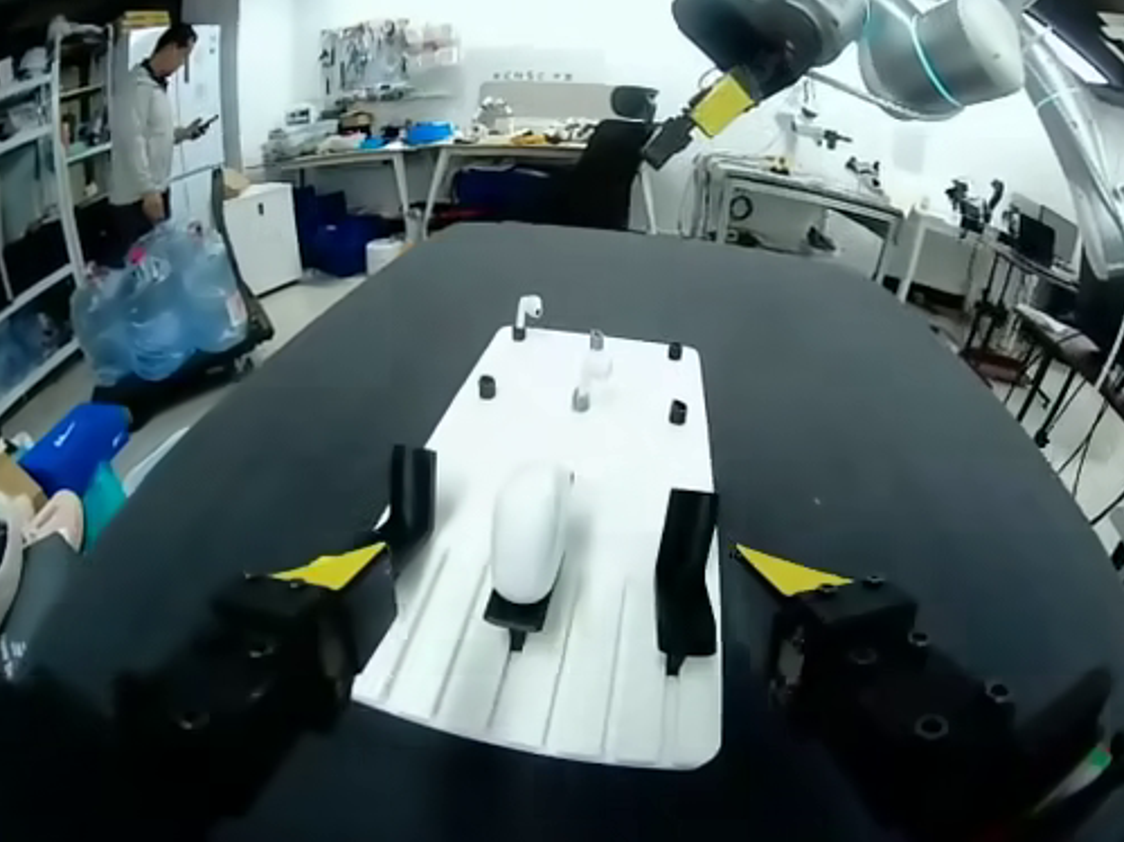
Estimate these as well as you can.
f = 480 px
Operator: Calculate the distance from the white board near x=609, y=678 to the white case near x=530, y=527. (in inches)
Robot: It comes to 3 inches.
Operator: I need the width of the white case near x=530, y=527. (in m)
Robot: I'd say 0.03 meters.
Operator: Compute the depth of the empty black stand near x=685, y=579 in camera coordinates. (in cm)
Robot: 17 centimeters.
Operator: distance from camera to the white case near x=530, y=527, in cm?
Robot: Roughly 16 centimeters from the viewpoint.
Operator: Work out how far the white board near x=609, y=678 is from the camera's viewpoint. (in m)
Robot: 0.15 meters, roughly.
